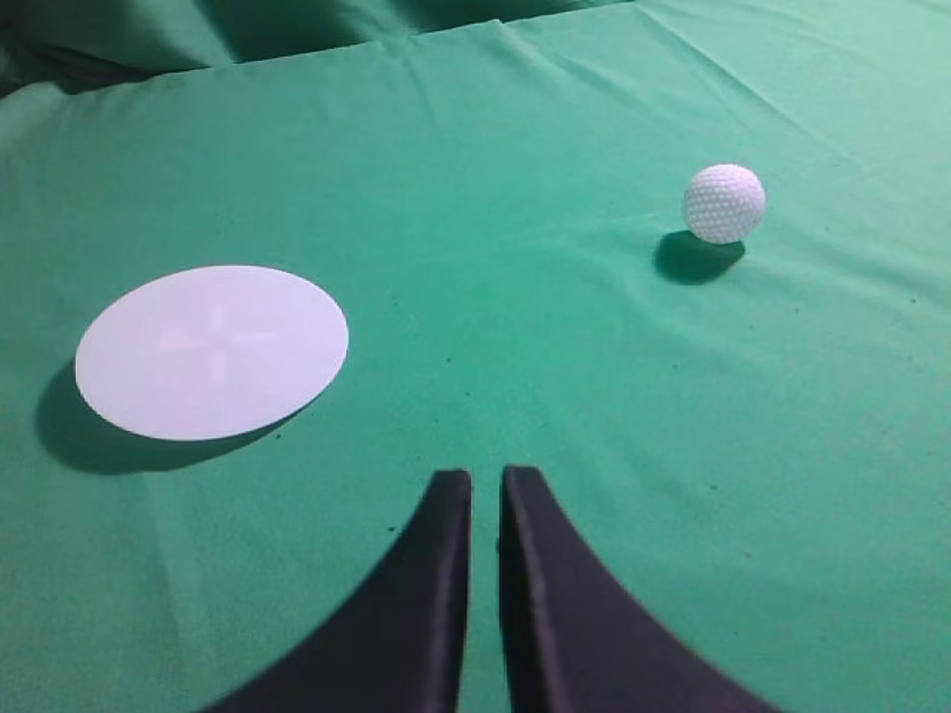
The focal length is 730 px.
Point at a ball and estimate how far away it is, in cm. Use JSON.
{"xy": [722, 202], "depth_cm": 35.6}
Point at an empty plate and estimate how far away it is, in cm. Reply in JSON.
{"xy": [211, 349], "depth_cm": 34.1}
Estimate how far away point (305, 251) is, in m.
0.411
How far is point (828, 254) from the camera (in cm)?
36.9
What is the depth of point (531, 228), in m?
0.410
